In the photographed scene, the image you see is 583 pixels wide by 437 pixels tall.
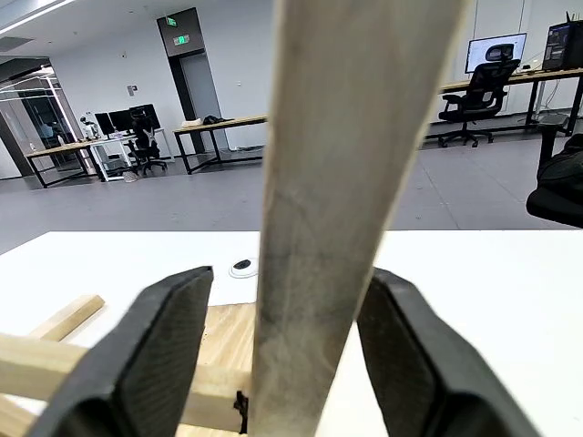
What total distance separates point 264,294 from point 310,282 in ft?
0.043

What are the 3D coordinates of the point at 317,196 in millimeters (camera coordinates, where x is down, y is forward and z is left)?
(-10, 64, -7)

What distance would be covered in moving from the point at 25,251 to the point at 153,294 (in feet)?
2.540

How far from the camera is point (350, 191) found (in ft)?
0.206

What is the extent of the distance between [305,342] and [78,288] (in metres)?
0.499

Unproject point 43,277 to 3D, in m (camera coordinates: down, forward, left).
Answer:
(0.065, 0.495, 0.440)

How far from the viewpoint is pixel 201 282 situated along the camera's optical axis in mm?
90

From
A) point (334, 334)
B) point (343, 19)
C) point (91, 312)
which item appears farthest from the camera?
point (91, 312)

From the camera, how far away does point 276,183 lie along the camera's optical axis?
6.4 cm

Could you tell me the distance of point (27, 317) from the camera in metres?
0.401

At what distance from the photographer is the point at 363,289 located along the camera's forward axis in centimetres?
7.1

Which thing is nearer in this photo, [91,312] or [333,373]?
[333,373]

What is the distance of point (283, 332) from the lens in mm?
79

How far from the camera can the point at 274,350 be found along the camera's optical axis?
83mm

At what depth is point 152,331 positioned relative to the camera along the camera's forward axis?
61 millimetres

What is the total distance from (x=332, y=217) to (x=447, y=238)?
37.9 centimetres

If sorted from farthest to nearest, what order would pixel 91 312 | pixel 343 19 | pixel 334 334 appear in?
1. pixel 91 312
2. pixel 334 334
3. pixel 343 19

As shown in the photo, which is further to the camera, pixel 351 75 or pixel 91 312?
pixel 91 312

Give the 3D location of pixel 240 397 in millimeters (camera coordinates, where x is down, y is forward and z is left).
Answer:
(60, 107, 18)

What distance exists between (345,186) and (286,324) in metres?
0.041

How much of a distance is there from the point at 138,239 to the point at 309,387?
55.7 centimetres

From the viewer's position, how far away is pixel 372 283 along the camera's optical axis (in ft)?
0.267

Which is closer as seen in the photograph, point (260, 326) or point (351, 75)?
point (351, 75)
